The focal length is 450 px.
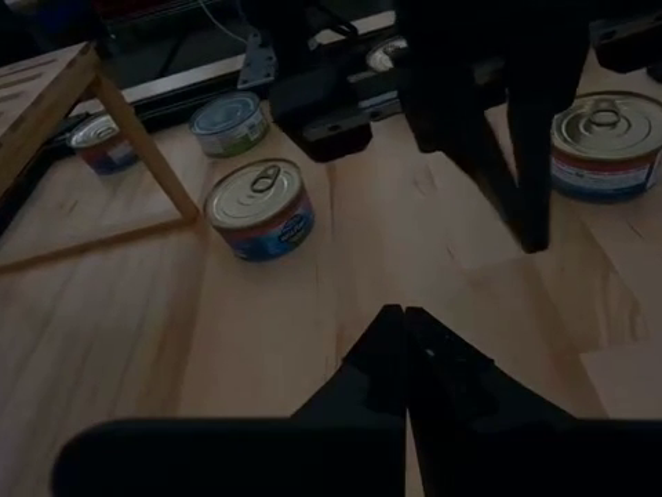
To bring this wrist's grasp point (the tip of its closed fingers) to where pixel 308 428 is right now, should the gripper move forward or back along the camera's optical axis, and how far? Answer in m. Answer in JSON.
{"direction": "back", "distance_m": 0.073}

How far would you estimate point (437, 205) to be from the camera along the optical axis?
1.171 feet

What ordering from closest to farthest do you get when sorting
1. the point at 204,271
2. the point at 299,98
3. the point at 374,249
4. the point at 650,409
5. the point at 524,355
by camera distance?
the point at 299,98, the point at 650,409, the point at 524,355, the point at 374,249, the point at 204,271

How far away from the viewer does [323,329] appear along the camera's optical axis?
1.007 ft

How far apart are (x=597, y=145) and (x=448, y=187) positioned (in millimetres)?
115

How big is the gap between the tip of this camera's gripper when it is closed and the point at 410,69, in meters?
0.119

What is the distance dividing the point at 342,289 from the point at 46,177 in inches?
19.01

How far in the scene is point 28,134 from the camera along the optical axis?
0.265m

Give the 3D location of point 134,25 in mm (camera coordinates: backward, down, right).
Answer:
(-3377, -1622, -1423)

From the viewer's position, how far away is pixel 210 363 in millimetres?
316

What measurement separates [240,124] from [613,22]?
386 mm

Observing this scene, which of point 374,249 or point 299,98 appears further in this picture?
point 374,249

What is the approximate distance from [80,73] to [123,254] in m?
0.170

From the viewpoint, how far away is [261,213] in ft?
1.147

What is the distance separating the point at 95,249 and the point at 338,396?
45.7 centimetres

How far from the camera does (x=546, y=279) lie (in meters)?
0.279

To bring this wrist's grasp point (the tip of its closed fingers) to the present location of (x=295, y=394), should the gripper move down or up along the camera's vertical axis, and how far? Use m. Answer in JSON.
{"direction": "down", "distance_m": 0.070}

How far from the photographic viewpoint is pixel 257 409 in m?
0.280

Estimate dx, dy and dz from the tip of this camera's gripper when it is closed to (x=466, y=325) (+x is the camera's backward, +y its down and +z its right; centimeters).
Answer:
(-16.6, 2.8, 6.6)

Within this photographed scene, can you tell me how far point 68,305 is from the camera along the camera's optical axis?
0.407 m

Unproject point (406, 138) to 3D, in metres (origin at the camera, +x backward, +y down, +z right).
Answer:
(-0.433, -0.107, 0.074)

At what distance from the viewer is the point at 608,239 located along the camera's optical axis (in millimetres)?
285

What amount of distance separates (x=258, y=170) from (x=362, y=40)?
0.947 ft

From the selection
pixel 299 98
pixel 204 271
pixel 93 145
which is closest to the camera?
pixel 299 98

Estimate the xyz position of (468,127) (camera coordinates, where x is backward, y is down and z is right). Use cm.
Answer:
(-17.4, -4.8, 5.5)

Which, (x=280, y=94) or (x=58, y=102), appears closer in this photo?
(x=280, y=94)

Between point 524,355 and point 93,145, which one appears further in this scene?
point 93,145
